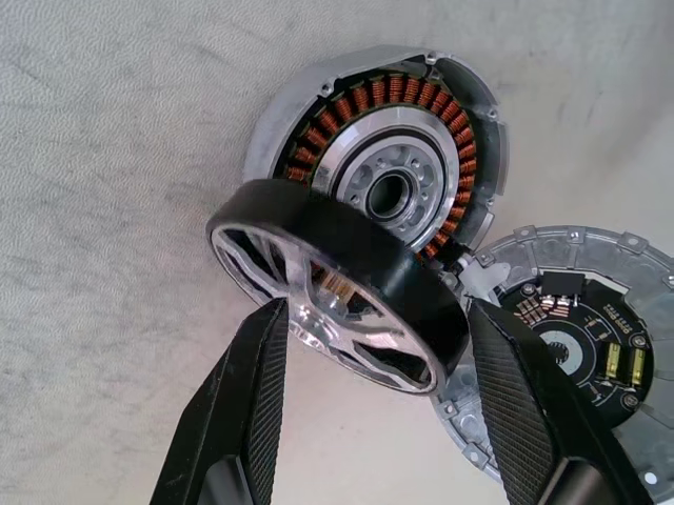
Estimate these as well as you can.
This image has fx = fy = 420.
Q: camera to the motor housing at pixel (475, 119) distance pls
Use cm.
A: 14.6cm.
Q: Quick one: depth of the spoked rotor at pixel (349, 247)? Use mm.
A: 90mm.
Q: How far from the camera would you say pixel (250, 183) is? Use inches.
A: 4.3in.
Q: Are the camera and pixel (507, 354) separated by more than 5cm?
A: Yes.
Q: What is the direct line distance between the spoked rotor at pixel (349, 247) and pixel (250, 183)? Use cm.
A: 3.5cm.
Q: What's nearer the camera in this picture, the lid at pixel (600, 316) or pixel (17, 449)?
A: The lid at pixel (600, 316).
